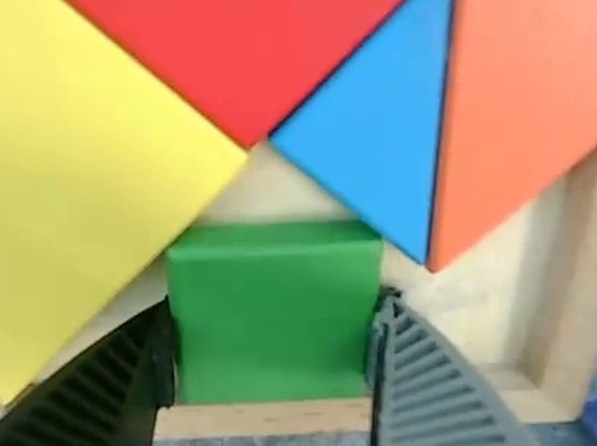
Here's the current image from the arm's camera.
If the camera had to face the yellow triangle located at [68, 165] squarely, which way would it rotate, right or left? left
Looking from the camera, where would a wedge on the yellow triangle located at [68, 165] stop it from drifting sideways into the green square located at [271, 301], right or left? right
